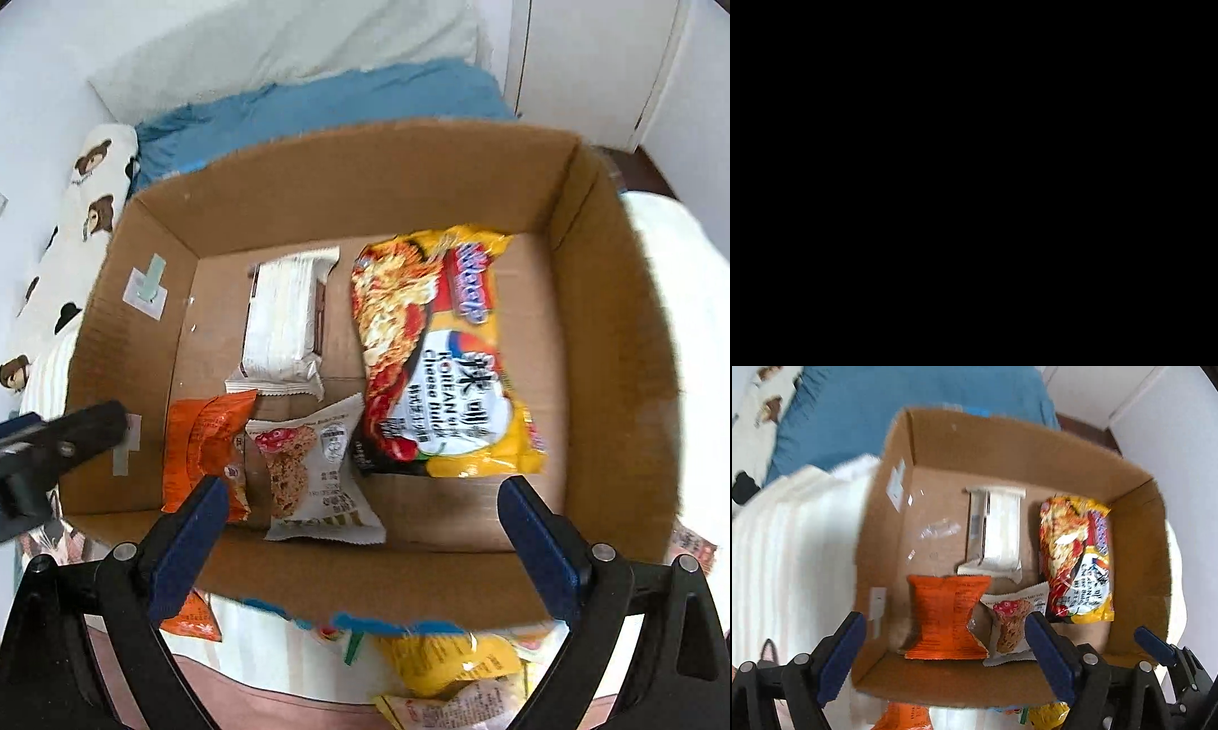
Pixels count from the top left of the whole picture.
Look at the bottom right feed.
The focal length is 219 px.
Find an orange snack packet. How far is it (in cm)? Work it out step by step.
Location: (946, 616)
Edge pixels: (945, 660), (949, 576)
Apparent size = sqrt((949 - 945)**2 + (660 - 576)**2) = 84 px
Actual size ~ 8.7 cm
Depth = focal length * actual size / apparent size = 219 * 8.7 / 84 = 22.7 cm
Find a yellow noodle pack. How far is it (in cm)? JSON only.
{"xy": [1075, 560], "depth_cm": 22.5}
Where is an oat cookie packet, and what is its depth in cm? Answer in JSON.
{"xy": [1011, 616], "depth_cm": 21.5}
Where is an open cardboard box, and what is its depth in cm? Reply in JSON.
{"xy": [1015, 452], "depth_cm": 22.2}
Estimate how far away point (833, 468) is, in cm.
40.3
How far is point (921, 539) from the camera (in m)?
0.261
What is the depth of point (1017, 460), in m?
0.236
